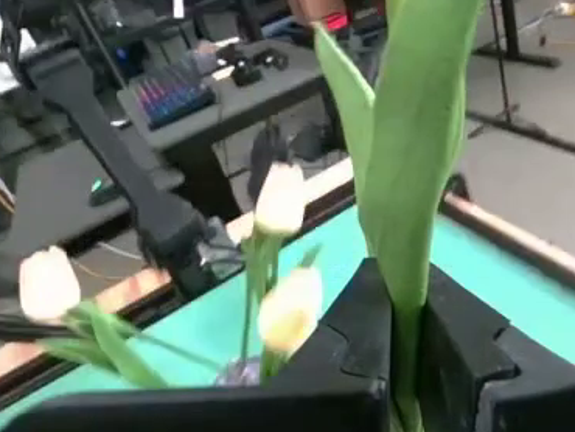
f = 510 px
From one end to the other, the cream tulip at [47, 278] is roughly 5 centimeters.
